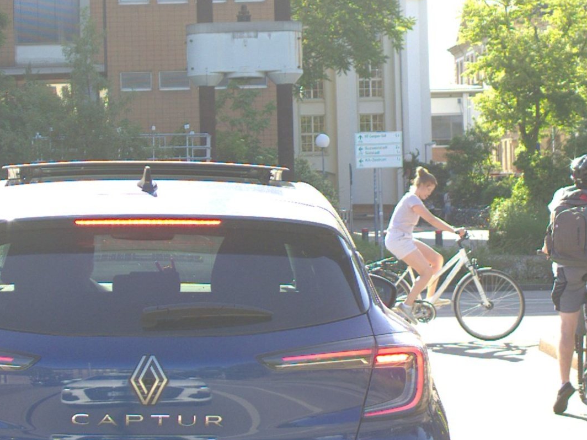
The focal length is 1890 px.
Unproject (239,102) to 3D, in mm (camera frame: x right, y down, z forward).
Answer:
(-1938, -4166, 67275)

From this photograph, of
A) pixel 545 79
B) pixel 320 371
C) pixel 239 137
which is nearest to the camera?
pixel 320 371

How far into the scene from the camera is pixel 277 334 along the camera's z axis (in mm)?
4948

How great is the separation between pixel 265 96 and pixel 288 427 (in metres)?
63.9

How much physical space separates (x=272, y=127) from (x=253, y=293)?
61.6 m

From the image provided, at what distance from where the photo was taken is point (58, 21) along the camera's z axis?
7922 cm

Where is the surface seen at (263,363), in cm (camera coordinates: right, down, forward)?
(-8, 37, 495)

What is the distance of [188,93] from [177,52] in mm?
1788

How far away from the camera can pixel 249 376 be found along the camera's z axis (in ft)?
16.1

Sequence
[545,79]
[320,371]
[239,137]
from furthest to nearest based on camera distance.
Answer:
[545,79], [239,137], [320,371]

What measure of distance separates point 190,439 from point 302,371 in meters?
0.34

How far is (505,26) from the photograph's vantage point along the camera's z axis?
3121 inches

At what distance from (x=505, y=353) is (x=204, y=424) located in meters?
12.8

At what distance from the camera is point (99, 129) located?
4101 cm

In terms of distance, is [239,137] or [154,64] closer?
[239,137]

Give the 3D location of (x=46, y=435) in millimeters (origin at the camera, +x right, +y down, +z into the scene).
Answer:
(-639, 555, 4861)

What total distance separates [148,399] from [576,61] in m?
72.6

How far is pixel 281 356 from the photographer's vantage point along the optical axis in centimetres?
496

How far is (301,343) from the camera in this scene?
4.92 metres

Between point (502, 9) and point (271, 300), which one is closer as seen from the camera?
point (271, 300)

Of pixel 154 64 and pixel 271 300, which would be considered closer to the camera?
pixel 271 300

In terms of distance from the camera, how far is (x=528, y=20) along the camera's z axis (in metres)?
79.4

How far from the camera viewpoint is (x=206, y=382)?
192 inches
